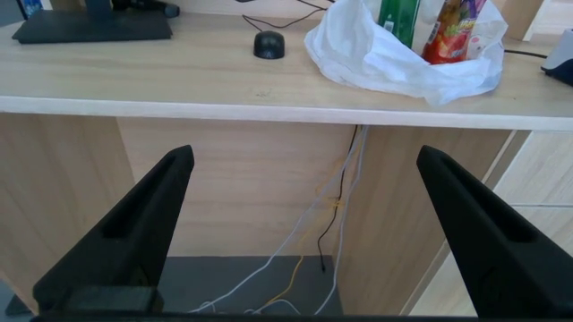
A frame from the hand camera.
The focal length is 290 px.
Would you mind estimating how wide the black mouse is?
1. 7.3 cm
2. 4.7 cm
2
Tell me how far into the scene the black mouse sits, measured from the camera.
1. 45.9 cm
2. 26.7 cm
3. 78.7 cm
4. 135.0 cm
1
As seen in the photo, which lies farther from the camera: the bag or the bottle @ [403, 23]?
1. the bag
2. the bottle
2
